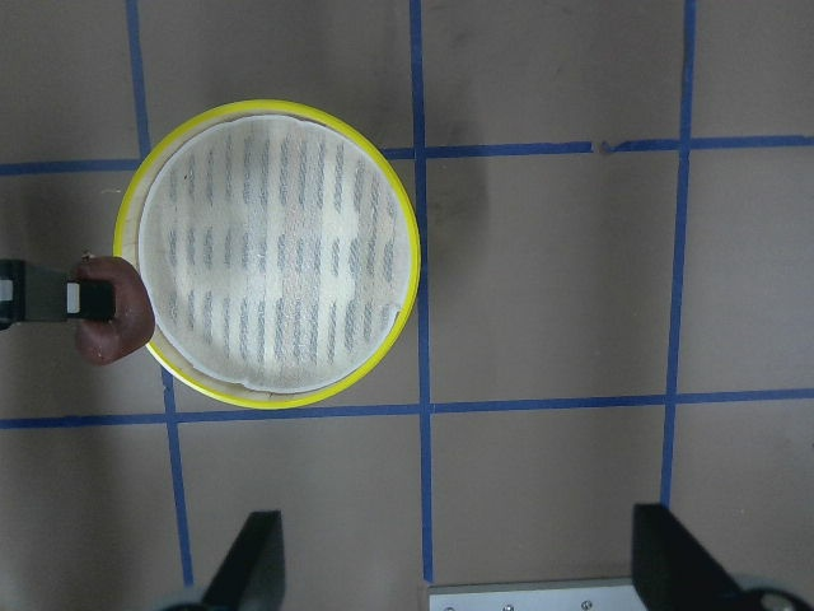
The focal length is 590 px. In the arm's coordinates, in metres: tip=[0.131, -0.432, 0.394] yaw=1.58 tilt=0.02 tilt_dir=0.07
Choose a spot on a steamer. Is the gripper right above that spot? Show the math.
Steamer: at (274, 287)
Where the gripper would land: (423, 321)
Gap right in the picture ~ -0.118 m
Gap up in the picture ~ 0.041 m
Picture right, in the arm's axes = (cos(yaw), sin(yaw)) = (cos(1.58), sin(1.58)) = (-0.009, 1.000)
Picture up, in the arm's axes = (-sin(yaw), cos(yaw)) = (-1.000, -0.009)
Move = gap right * picture right + gap up * picture up = -0.118 * (-0.009, 1.000) + 0.041 * (-1.000, -0.009) = (-0.040, -0.118) m
New position = tip + move = (0.131, -0.432) + (-0.040, -0.118) = (0.091, -0.550) m
Length of the move = sqrt((-0.040)**2 + (-0.118)**2) = 0.125 m
Lined up (within 0.02 m)? 0.125 >= 0.02, so no
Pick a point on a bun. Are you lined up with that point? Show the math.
Bun: at (111, 326)
Where the gripper would land: (423, 321)
Gap right in the picture ~ -0.193 m
Gap up in the picture ~ 0.027 m
Picture right, in the arm's axes = (cos(yaw), sin(yaw)) = (cos(1.58), sin(1.58)) = (-0.009, 1.000)
Picture up, in the arm's axes = (-sin(yaw), cos(yaw)) = (-1.000, -0.009)
Move = gap right * picture right + gap up * picture up = -0.193 * (-0.009, 1.000) + 0.027 * (-1.000, -0.009) = (-0.025, -0.193) m
New position = tip + move = (0.131, -0.432) + (-0.025, -0.193) = (0.106, -0.625) m
Length of the move = sqrt((-0.025)**2 + (-0.193)**2) = 0.195 m
Lined up (within 0.02 m)? 0.195 >= 0.02, so no
